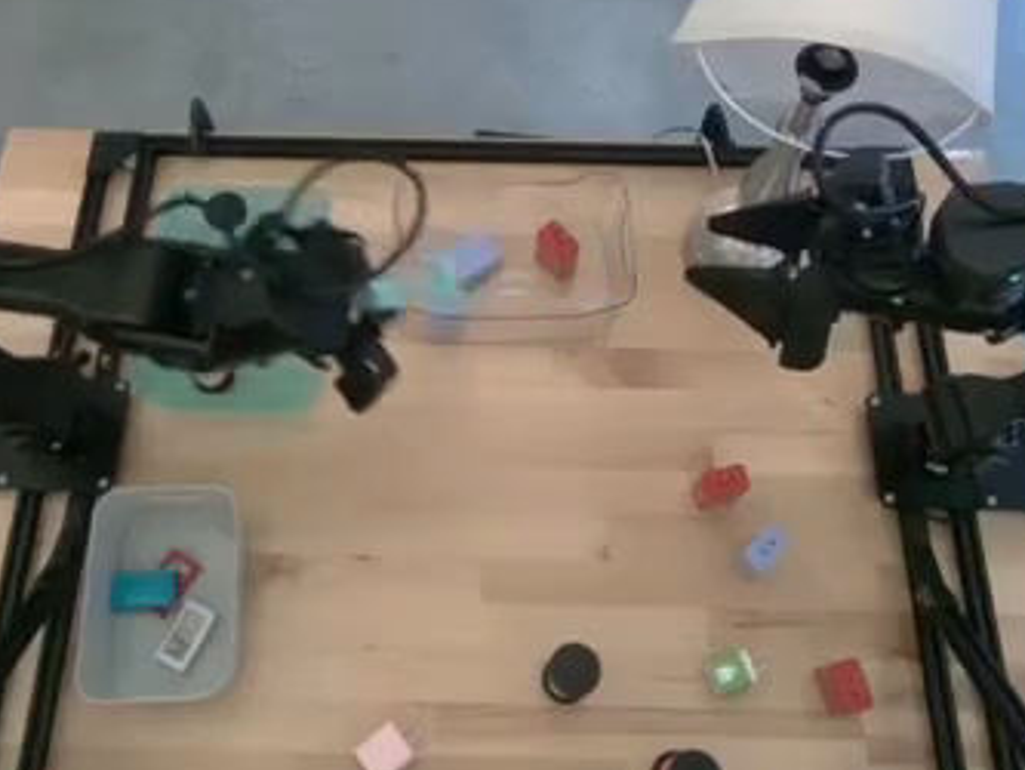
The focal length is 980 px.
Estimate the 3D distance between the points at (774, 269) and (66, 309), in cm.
46.7
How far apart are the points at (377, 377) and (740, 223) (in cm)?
30.0
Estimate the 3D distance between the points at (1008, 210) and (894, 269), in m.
0.091
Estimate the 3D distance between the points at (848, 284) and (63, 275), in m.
0.526
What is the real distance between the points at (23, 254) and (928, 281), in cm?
60.1
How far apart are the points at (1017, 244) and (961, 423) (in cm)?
40.5
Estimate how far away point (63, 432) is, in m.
0.915
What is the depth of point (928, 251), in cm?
64.3
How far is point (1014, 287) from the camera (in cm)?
58.0
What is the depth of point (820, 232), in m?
0.719
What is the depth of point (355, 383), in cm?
77.5
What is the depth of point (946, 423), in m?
0.915
